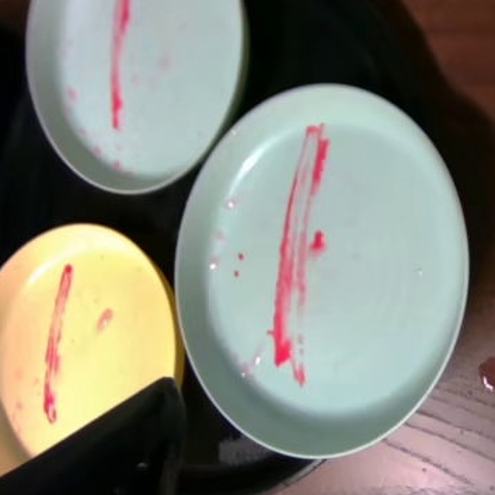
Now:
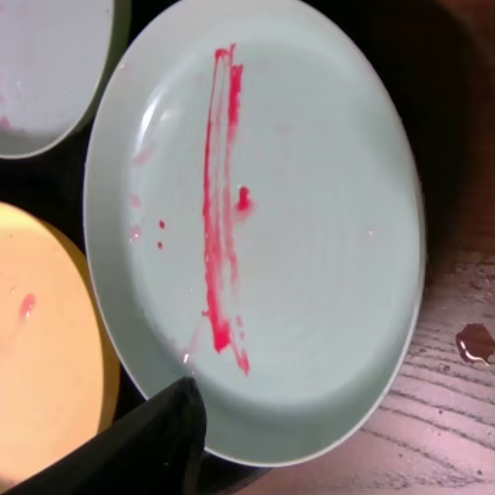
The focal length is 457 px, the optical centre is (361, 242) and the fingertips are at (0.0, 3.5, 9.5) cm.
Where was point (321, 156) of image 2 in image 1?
[386, 212]
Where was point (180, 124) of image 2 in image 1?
[269, 179]
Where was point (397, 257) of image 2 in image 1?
[440, 294]
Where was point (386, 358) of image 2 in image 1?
[423, 376]
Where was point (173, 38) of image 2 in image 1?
[276, 115]
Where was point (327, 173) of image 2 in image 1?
[389, 225]
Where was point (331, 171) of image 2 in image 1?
[393, 224]
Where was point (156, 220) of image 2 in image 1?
[236, 253]
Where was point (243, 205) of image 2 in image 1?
[316, 245]
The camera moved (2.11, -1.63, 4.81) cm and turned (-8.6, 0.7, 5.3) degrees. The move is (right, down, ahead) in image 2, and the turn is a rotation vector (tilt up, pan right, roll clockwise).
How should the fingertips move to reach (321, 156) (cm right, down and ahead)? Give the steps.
In image 1: (386, 212)
Lens distortion: small
With the camera's turn undone = (386, 212) rotated by (8.6, -0.7, -5.3) degrees = (375, 140)
Parallax in x = 375 − 321 = 54 px
Pixels from centre = 375 − 361 = 14 px
Depth = (focal length × move right − pixels from centre × move ahead) ÷ parallax = (457 × 2.11 − 14 × 4.81) ÷ 54 = (964.27 − 67.34) ÷ 54 = 896.93 ÷ 54 = 16.6 cm
Right of the camera = (x − centre x) × depth ÷ focal length = (321 − 361) × 16.6 ÷ 457 = -1.5 cm
Down from the camera = (y − centre y) × depth ÷ focal length = (156 − 242) × 16.6 ÷ 457 = -3.1 cm
Offset = (right, down, depth) − fingertips = (-1.5, -3.1, 16.6) − (0.0, 3.5, 9.5) = (-1.5, -6.6, 7.1) cm
Would closing now pinch that exact spot? no
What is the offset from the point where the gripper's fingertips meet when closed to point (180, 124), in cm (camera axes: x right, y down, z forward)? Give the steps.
In image 1: (269, 179)
Lens distortion: small
With the camera's turn undone = (269, 179) rotated by (8.6, -0.7, -5.3) degrees = (251, 116)
Parallax in x = 251 − 180 = 71 px
Pixels from centre = 251 − 361 = -110 px
Depth = (focal length × move right − pixels from centre × move ahead) ÷ parallax = (457 × 2.11 − (-110) × 4.81) ÷ 71 = (964.27 − (-529.1)) ÷ 71 = 1493.37 ÷ 71 = 21.0 cm
Right of the camera = (x − centre x) × depth ÷ focal length = (180 − 361) × 21.0 ÷ 457 = -8.3 cm
Down from the camera = (y − centre y) × depth ÷ focal length = (124 − 242) × 21.0 ÷ 457 = -5.4 cm
Offset = (right, down, depth) − fingertips = (-8.3, -5.4, 21.0) − (0.0, 3.5, 9.5) = (-8.3, -8.9, 11.5) cm
Would closing now pinch that exact spot? no
